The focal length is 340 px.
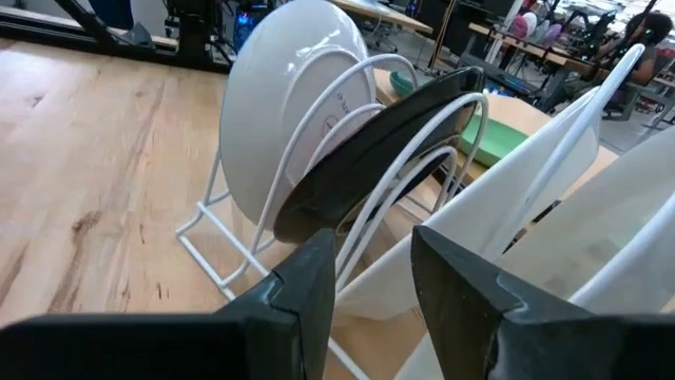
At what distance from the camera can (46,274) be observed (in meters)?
0.247

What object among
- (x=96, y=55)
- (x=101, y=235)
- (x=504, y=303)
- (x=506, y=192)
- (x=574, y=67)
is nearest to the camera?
(x=504, y=303)

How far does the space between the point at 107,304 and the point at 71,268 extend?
0.044 m

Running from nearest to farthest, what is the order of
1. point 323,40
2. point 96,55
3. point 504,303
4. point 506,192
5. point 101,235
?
point 504,303
point 506,192
point 323,40
point 101,235
point 96,55

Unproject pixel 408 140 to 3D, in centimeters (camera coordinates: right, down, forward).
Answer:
(4.7, -3.1, 21.9)

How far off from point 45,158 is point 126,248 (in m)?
0.151

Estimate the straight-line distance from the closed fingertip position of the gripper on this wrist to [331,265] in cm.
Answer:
1.9

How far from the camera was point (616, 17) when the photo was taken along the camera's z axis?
3148 millimetres

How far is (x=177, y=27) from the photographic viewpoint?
2.091 feet

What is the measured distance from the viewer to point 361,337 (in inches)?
11.08

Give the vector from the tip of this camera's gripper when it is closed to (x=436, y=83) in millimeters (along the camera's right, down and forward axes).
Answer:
(54, -86, 107)

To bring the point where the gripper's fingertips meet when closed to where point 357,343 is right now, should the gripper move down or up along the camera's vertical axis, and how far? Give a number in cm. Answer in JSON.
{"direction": "down", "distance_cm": 10.6}

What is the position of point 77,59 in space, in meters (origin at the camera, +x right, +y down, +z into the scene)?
(-0.408, -0.207, 0.538)

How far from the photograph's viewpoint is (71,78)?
48.4cm

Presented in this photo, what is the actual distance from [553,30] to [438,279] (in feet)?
13.317

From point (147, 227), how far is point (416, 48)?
4.640m

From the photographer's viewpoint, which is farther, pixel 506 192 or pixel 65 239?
pixel 65 239

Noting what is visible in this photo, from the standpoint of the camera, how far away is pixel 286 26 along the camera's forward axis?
22.8 centimetres

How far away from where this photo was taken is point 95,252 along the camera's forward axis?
0.896 ft

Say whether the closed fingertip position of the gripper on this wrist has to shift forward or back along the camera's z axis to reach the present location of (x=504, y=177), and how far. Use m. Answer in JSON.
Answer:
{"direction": "forward", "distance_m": 0.042}

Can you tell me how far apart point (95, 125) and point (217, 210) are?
205 mm

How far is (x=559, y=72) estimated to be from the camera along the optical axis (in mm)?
3108

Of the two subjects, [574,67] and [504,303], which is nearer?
[504,303]

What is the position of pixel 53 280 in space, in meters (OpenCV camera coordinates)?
(-0.204, 0.065, 0.245)

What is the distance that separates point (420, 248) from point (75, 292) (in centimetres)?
26.2

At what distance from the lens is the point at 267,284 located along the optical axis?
6.9cm

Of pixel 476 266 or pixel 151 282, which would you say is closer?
pixel 476 266
